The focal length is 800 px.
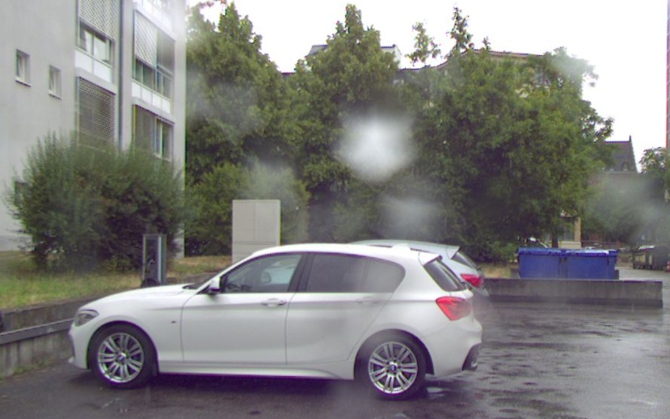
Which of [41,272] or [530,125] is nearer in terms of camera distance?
[41,272]

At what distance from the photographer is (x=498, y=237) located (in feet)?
90.2

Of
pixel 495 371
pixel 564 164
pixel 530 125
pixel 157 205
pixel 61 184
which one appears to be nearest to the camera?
pixel 495 371

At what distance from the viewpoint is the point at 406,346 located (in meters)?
7.53

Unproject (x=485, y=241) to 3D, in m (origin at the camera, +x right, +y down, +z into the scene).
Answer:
(4.98, 1.03, 26.23)

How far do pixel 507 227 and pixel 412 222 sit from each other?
12.5ft

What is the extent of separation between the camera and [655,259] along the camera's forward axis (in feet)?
152

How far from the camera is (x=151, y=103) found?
96.7 ft

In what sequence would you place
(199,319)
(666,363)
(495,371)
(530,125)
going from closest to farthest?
(199,319)
(495,371)
(666,363)
(530,125)

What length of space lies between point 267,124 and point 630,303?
92.4 feet

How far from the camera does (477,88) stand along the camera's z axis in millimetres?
26267

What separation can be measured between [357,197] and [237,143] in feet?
45.8

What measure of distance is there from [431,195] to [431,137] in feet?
9.22

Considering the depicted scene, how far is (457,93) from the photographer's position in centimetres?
2730

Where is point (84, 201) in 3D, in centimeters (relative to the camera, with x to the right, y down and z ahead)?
(-421, -12, 1384)

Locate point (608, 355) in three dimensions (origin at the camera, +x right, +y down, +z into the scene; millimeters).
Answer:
(3632, 1867, 10410)

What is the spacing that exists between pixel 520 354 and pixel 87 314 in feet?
18.0

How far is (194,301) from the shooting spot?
7.90 m

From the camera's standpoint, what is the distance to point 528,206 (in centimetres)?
2643

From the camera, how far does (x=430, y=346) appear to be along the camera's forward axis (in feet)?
24.5

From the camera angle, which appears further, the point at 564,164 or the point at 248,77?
the point at 248,77

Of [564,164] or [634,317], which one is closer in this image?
[634,317]

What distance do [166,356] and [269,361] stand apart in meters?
1.03
